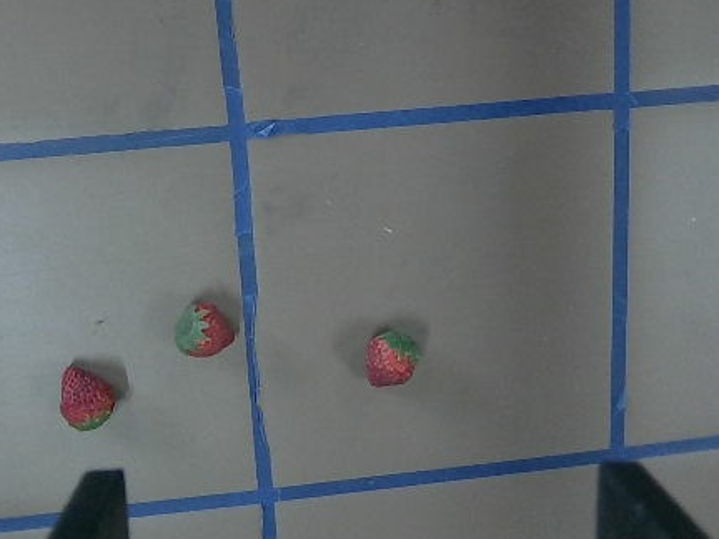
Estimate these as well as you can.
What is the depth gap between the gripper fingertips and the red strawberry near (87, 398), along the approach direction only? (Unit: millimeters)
282 millimeters.
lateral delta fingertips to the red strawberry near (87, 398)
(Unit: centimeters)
Left by 13.9 centimeters.
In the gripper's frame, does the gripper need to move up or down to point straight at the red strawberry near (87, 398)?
Down.
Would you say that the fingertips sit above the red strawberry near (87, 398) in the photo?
No.
